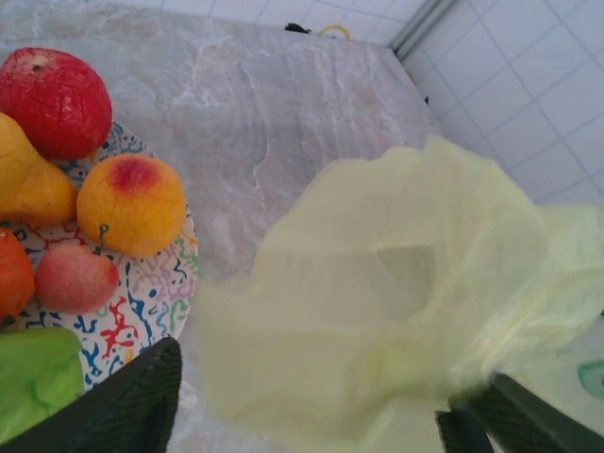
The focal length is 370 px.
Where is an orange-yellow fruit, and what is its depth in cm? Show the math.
Location: (133, 202)
Opposite edges: (111, 248), (156, 159)
Size in the image = √((156 − 111)² + (248 − 159)²) = 100 px
Physical size ≈ 6.3 cm
Distance from the camera = focal length × physical size ÷ size in the image = 370 × 6.3 ÷ 100 = 23.3 cm
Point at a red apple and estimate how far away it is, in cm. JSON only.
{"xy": [56, 99], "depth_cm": 21.6}
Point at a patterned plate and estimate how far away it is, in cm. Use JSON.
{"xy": [142, 316], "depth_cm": 24.2}
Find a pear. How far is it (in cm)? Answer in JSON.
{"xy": [28, 184], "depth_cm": 20.2}
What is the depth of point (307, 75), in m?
0.48
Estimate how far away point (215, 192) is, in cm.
32.4
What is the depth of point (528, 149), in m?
0.59
